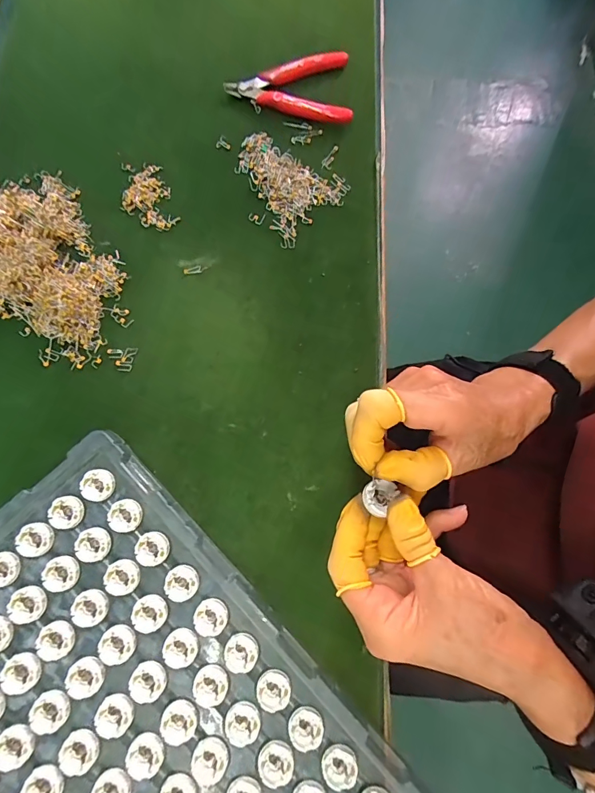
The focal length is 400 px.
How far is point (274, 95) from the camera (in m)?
0.380
